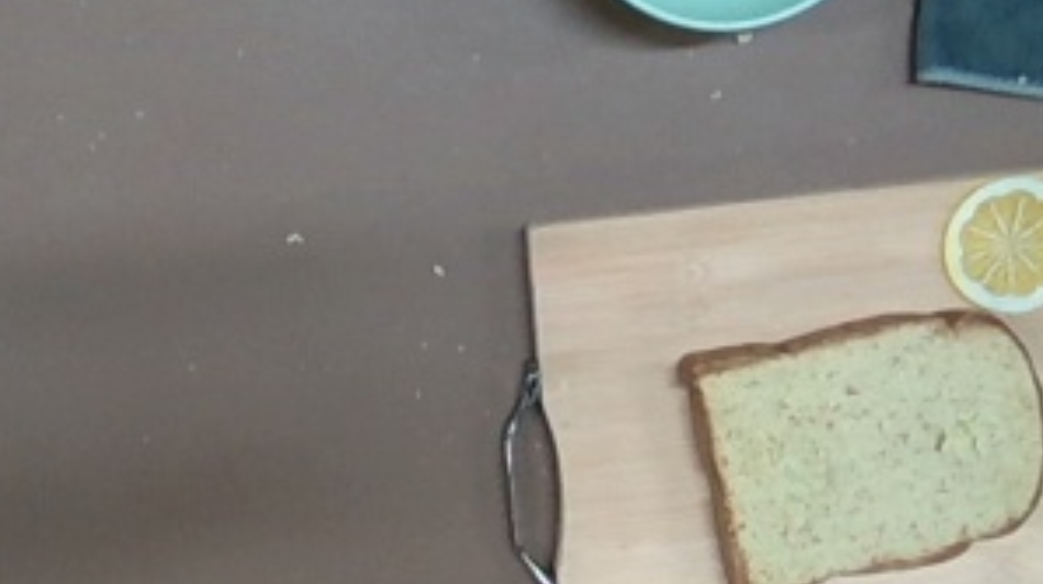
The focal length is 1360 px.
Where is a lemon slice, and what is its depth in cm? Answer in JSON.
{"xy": [1020, 229], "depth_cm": 57.3}
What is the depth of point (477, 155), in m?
0.58
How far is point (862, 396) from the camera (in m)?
0.57
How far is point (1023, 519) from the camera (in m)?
0.58
